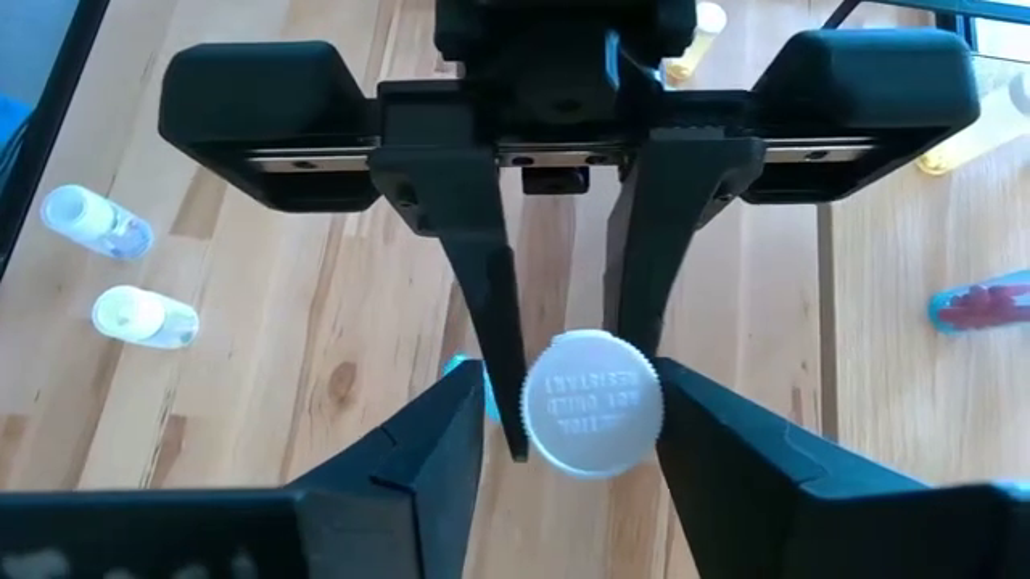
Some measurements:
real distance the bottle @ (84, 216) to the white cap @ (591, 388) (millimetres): 356
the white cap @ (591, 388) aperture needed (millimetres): 25
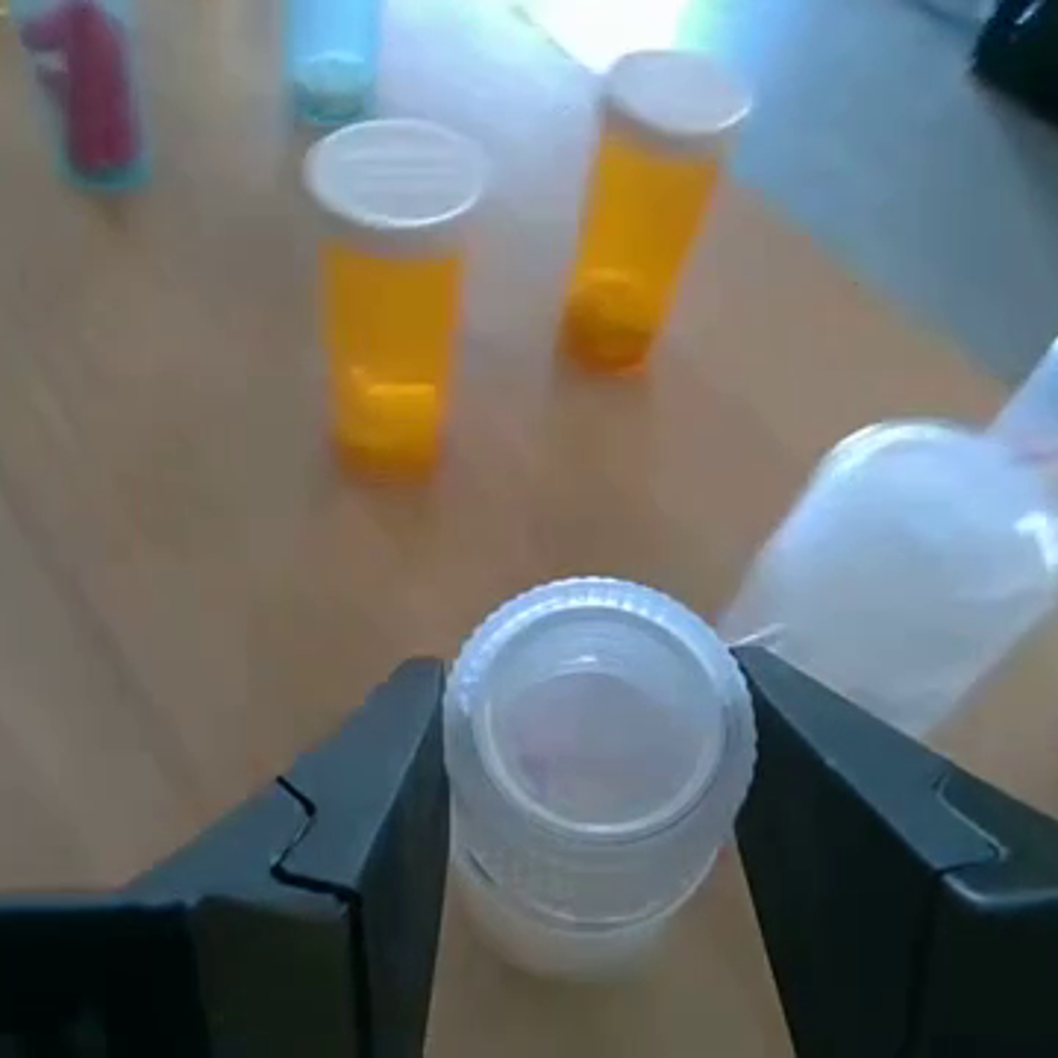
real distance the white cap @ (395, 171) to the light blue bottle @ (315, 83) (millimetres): 119
